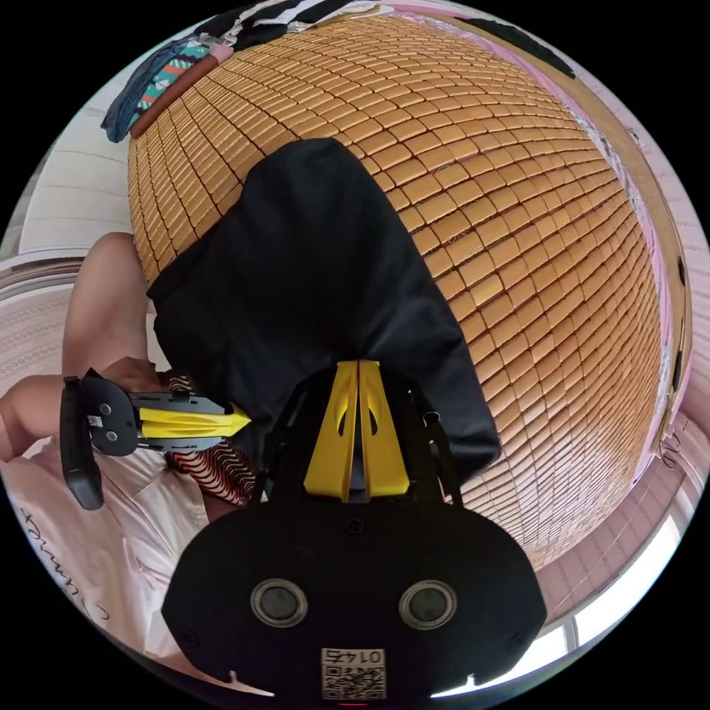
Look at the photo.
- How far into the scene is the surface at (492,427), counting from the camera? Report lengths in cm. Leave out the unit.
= 19.2
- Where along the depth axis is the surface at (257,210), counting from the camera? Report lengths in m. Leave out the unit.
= 0.163
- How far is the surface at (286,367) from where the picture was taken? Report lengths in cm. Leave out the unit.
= 19.9
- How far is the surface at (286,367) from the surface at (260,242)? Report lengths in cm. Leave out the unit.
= 12.7
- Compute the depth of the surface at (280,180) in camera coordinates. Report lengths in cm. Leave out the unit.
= 14.9
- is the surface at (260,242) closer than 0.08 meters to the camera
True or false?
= false
